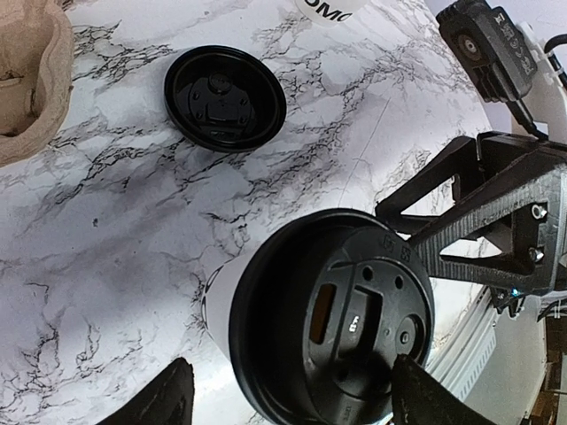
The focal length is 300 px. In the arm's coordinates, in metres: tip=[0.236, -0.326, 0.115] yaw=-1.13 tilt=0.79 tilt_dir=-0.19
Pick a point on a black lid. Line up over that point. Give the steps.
Black lid: pixel (225, 99)
Going straight down, the gripper lands at: (291, 373)
Offset right in the picture ≈ 0.005 m, after correcting for the viewing angle (in raw pixels, the point is left of the landing spot)
Offset up in the picture ≈ 0.163 m
Picture right, in the arm's axes = (cos(yaw), sin(yaw)) = (cos(-1.13), sin(-1.13)) = (0.427, -0.904)
Picture up, in the arm's axes = (-sin(yaw), cos(yaw)) = (0.904, 0.427)
Move = offset right * picture right + offset up * picture up = 0.005 * (0.427, -0.904) + 0.163 * (0.904, 0.427) = (0.149, 0.065) m
New position = tip + move = (0.236, -0.326) + (0.149, 0.065) = (0.385, -0.261) m
Distance to move = sqrt(0.149^2 + 0.065^2) = 0.163 m
Lined up before moving (within 0.02 m)? 0.163 >= 0.02, so no
